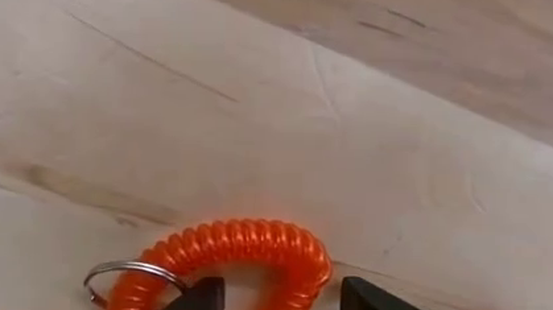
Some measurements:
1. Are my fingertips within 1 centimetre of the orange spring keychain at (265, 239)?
No
